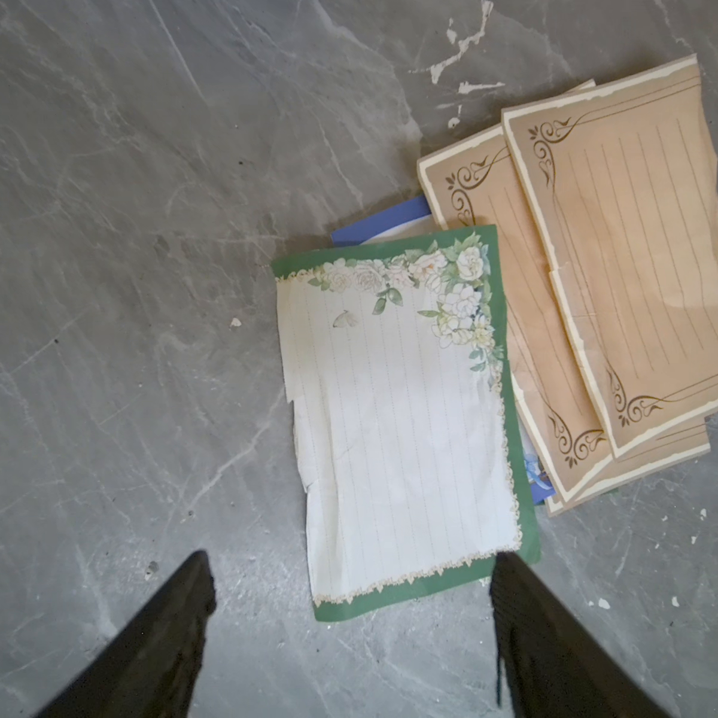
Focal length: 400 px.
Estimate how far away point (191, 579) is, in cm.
8.6
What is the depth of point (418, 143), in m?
0.22
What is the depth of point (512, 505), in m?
0.21
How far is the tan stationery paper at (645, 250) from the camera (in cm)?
21.3
